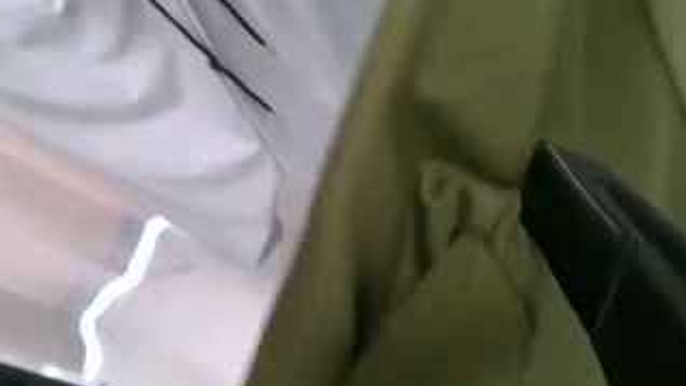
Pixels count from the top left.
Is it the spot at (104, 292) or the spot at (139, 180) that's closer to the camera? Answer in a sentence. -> I'd say the spot at (139, 180).
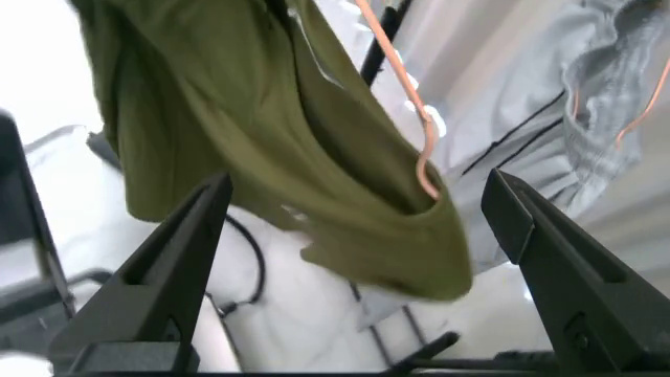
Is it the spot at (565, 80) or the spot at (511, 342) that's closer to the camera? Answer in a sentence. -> I'd say the spot at (565, 80).
